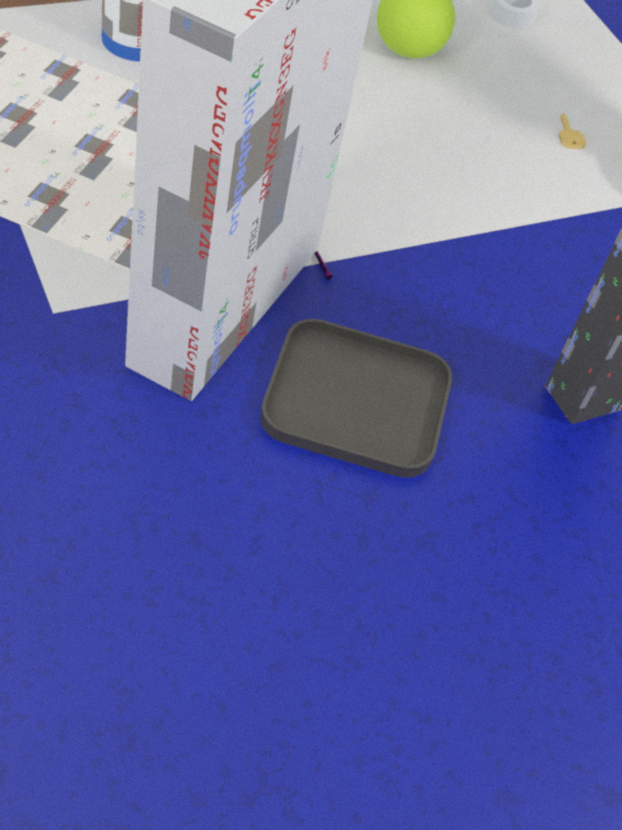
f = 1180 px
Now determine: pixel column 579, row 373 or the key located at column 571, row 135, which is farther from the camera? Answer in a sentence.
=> The more distant is the key located at column 571, row 135.
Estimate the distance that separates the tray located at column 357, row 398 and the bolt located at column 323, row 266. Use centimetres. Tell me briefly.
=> 13.5 centimeters or so.
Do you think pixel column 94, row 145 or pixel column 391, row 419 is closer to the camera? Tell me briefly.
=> Going with pixel column 391, row 419.
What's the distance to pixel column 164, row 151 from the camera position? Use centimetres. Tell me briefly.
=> Roughly 69.4 centimeters.
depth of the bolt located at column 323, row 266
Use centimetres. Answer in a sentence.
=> Its depth is about 95.0 centimeters.
